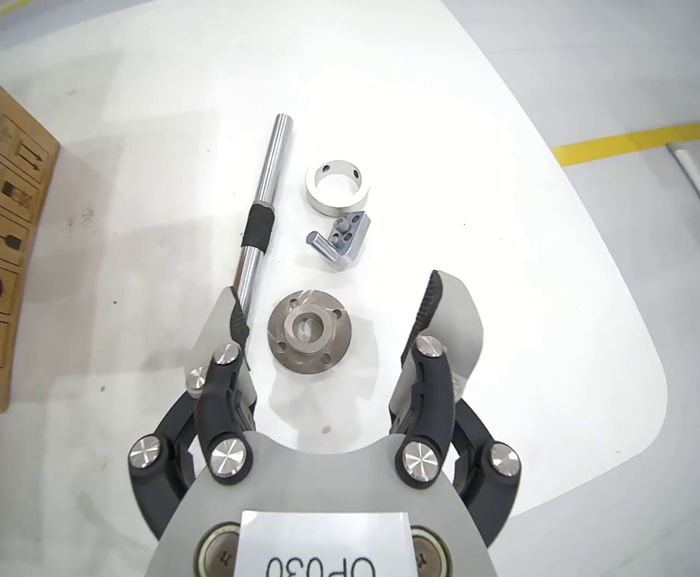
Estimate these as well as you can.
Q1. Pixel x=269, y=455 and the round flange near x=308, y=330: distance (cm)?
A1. About 11.2cm

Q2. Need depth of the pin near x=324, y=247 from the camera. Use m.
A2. About 0.169m

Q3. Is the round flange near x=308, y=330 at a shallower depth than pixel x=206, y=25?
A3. Yes

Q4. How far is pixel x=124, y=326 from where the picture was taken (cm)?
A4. About 18.0cm

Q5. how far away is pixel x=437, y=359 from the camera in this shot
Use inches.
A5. About 2.9in

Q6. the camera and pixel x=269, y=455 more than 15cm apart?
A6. No

